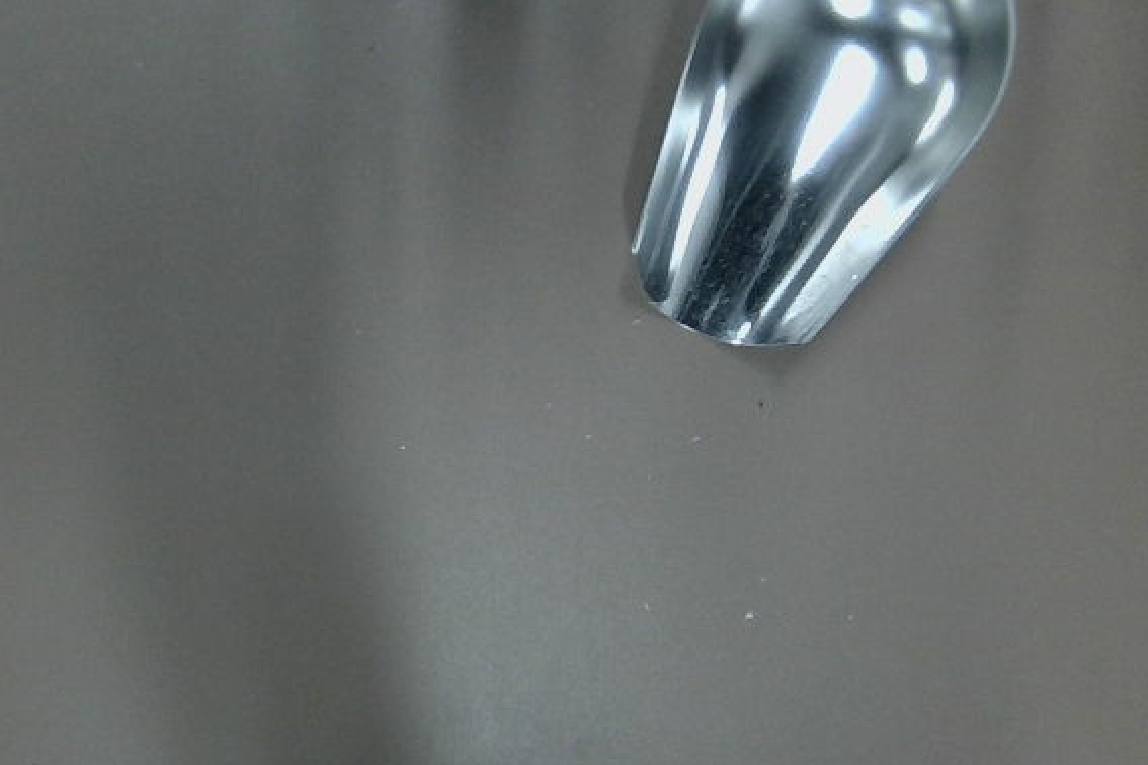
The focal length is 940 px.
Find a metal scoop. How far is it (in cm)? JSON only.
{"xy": [851, 57], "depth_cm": 30.1}
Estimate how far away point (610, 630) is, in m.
0.346
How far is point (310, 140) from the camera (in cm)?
32.3
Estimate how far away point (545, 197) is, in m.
0.329
